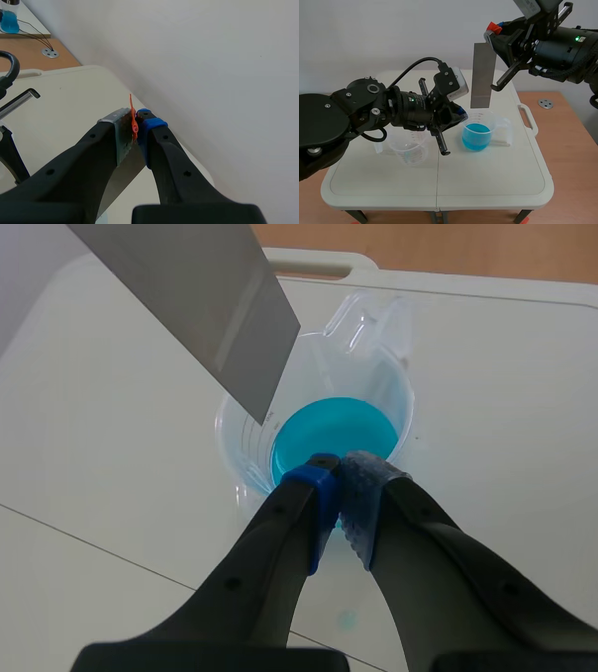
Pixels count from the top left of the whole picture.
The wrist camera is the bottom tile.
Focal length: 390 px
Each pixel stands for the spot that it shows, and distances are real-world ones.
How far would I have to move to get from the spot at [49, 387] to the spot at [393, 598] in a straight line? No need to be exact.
Best guess: 40 cm.
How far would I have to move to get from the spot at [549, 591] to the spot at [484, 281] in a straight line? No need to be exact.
Best guess: 22 cm.
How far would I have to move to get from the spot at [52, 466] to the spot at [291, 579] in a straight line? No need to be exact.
Best guess: 33 cm.
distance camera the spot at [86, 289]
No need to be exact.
Around 42 cm.
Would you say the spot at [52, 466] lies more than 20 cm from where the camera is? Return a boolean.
true
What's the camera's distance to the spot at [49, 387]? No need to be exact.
Its depth is about 38 cm.
